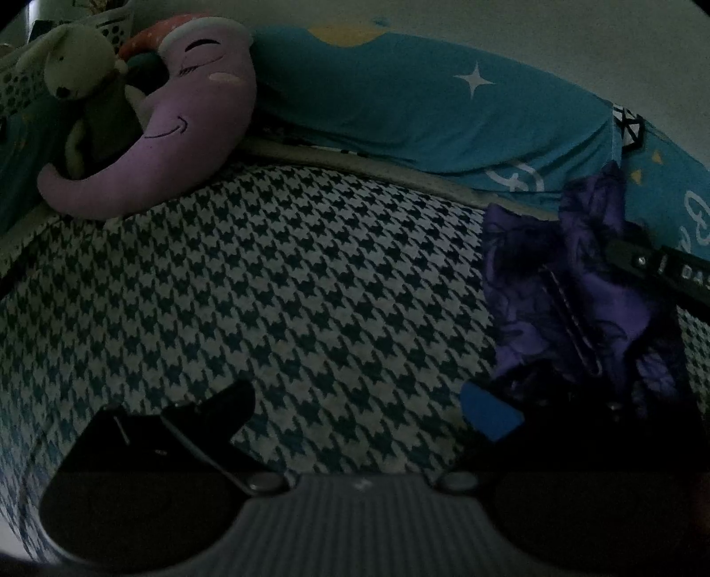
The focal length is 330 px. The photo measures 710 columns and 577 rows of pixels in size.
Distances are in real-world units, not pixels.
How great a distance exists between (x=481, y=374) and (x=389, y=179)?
244 mm

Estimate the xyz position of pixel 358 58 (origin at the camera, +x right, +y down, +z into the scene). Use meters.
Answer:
(-0.005, -0.306, 0.326)

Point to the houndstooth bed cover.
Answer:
[284,284]

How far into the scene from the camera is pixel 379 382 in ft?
0.70

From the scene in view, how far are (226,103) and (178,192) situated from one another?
0.11 m

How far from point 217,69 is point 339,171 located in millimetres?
193

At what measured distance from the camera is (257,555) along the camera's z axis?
1.55 inches

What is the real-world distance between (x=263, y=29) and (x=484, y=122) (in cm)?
33.8

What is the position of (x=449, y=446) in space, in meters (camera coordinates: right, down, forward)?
(0.054, 0.086, 0.185)

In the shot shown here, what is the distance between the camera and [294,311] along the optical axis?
0.790 feet

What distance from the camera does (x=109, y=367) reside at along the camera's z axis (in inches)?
7.42

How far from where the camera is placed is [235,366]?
0.21 meters

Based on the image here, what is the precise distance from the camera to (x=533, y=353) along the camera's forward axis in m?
0.18

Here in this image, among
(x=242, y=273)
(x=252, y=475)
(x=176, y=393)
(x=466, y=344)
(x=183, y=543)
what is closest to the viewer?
(x=183, y=543)

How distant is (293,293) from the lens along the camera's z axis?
0.25 m

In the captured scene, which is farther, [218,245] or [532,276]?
[218,245]

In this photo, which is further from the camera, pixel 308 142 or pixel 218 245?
pixel 308 142

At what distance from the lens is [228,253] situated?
273 millimetres
